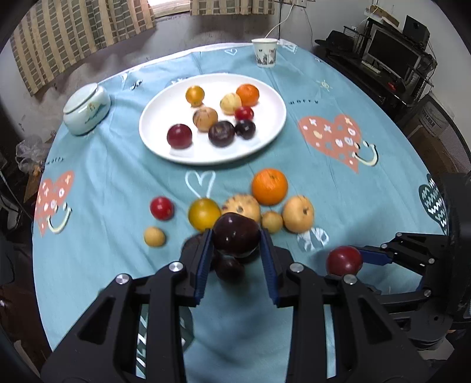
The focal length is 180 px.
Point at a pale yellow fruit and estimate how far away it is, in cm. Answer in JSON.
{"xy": [298, 210], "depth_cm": 19.3}
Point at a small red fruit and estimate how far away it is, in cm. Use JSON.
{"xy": [161, 205], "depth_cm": 20.3}
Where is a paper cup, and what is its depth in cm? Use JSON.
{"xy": [265, 47], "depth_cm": 36.2}
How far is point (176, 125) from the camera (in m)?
0.24
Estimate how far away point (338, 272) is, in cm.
14.2
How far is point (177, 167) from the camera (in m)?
0.25
